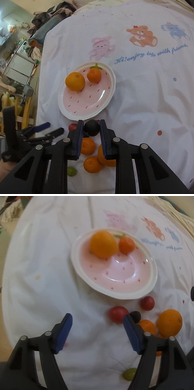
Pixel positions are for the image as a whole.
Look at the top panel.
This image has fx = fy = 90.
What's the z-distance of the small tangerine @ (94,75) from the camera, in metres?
0.258 m

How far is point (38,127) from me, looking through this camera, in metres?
0.216 m

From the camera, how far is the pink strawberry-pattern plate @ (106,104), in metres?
0.212 m

